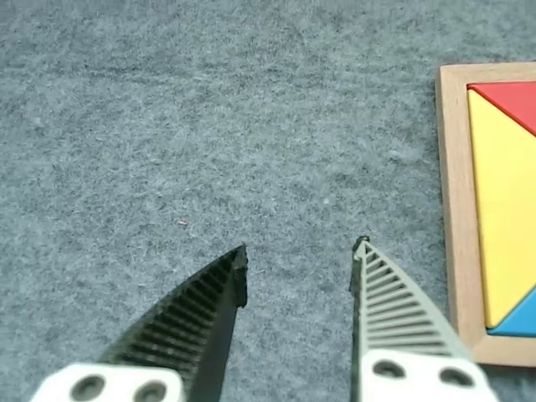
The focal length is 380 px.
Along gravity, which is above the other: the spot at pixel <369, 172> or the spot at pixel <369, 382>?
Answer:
It's the spot at pixel <369, 382>.
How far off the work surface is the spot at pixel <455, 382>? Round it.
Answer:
It's 9cm up.
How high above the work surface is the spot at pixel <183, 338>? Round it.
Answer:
Its height is 8cm.
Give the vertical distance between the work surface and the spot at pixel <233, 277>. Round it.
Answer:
It's 5cm up.
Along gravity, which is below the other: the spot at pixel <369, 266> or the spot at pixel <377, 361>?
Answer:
The spot at pixel <369, 266> is lower.
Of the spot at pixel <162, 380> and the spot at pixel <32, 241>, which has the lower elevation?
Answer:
It's the spot at pixel <32, 241>.
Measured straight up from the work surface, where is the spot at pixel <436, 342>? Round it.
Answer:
It's 8cm up.
